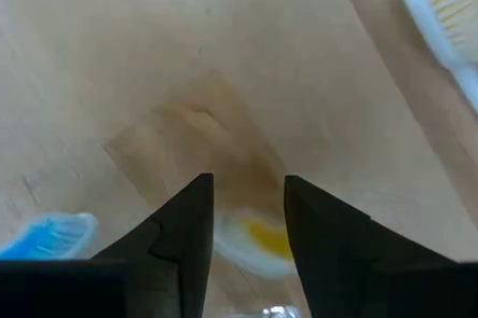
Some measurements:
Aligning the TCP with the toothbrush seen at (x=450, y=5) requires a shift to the right.
